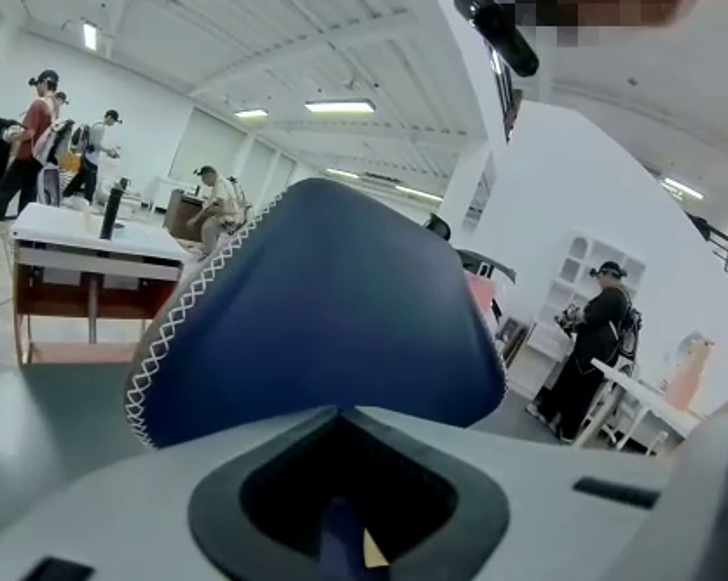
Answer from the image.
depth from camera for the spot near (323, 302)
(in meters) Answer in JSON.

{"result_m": 0.22}

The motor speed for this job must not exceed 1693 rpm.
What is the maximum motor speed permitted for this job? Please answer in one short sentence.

The maximum permitted motor speed is 1693 rpm.

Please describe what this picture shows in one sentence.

A dark blue item with white criss-cross stitching along its edge stands directly before the gripper, while several people wearing headgear work around tables in a bright white room.

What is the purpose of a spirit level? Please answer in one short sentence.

A spirit level shows whether a surface is horizontal or vertical.

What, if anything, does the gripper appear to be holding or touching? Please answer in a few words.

A dark blue item with white edge stitching.

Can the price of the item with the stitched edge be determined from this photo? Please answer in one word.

Unknown

